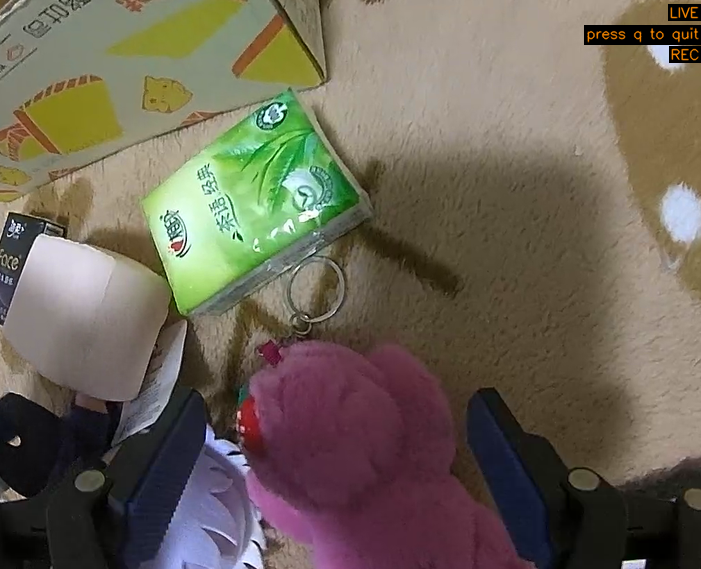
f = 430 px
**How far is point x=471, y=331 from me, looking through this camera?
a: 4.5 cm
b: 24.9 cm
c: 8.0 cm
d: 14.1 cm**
d

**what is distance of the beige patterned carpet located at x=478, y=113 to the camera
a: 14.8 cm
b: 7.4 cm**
a

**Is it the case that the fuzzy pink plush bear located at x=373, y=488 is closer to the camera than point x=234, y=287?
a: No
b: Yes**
b

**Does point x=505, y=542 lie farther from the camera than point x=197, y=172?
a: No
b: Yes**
a

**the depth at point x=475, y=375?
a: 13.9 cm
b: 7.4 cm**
a

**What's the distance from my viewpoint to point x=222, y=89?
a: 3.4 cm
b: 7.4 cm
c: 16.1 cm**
c

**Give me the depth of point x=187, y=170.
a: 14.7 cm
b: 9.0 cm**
a

